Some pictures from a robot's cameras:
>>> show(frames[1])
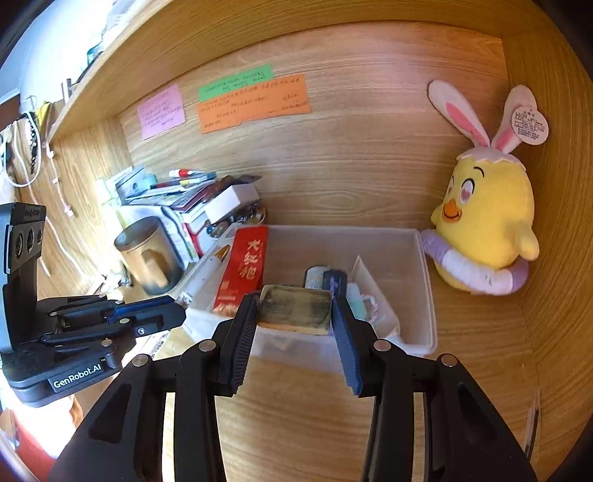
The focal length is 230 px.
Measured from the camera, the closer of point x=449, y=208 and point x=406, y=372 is point x=406, y=372.
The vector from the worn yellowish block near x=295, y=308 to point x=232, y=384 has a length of 59 mm.
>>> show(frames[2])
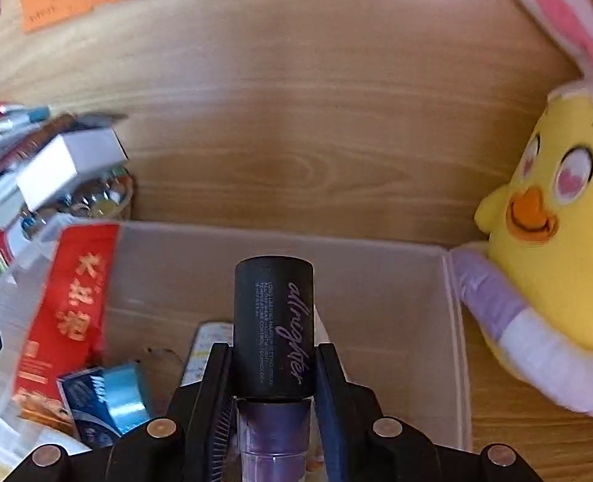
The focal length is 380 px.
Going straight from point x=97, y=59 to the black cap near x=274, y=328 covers 288 mm.
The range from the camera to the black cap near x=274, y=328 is 108 mm.
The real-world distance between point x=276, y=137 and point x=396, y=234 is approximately 127 mm.
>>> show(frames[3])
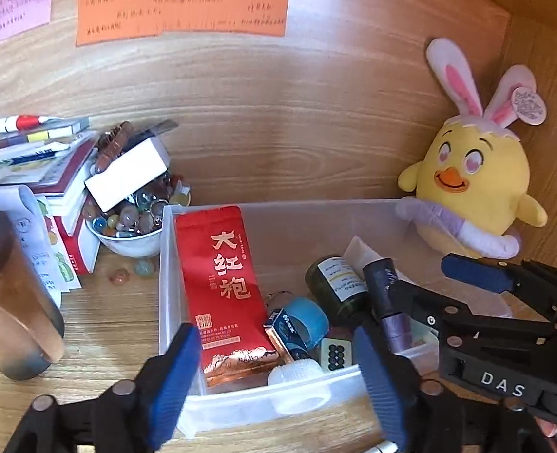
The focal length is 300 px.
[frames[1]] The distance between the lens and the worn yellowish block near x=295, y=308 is 119 mm.
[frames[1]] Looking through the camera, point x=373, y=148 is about 302 mm away.
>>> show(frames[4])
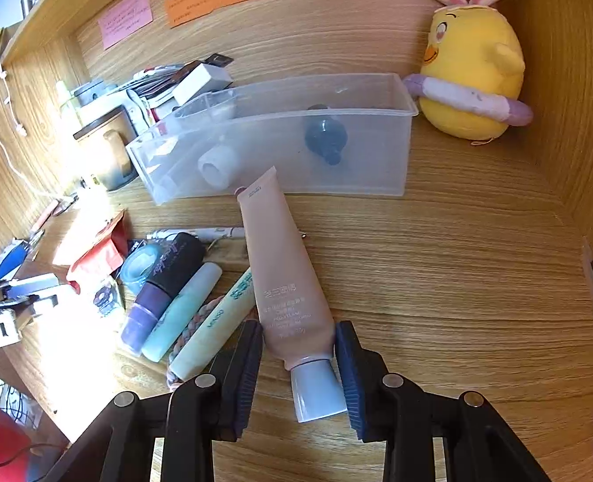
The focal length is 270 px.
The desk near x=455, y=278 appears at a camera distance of 145 mm.
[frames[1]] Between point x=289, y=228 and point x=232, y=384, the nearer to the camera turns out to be point x=232, y=384.
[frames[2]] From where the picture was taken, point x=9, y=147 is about 253 mm away.
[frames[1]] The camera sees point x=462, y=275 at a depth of 181 mm.
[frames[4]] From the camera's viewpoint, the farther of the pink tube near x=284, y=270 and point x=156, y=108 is point x=156, y=108.
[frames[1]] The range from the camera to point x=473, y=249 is 183 mm.
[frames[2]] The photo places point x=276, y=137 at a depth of 285 mm.
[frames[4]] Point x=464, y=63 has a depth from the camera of 189 mm.
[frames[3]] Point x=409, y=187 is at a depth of 383 mm.
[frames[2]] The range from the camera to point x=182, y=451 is 70 mm.
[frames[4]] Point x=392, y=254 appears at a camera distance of 168 mm.
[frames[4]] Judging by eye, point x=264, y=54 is 365 mm from the camera.
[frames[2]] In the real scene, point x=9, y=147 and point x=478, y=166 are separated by 387 mm, point to point.
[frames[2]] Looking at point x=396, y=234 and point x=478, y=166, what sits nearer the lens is point x=478, y=166.
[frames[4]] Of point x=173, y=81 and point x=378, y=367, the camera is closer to point x=378, y=367.
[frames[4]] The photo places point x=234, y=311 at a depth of 137 mm.
